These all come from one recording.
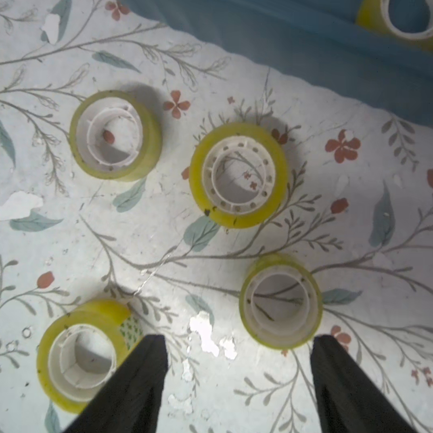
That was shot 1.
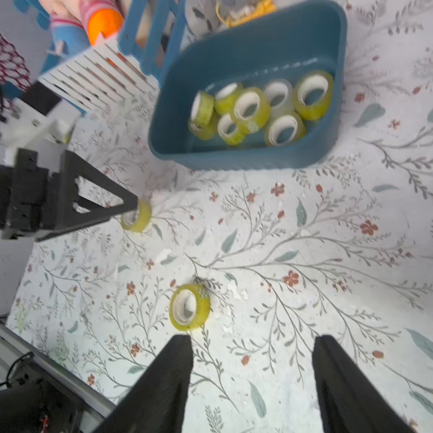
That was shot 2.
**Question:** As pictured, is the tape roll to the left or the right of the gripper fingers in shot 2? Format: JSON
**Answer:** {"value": "right"}

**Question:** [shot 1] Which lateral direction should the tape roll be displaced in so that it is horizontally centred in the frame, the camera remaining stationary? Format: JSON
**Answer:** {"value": "right"}

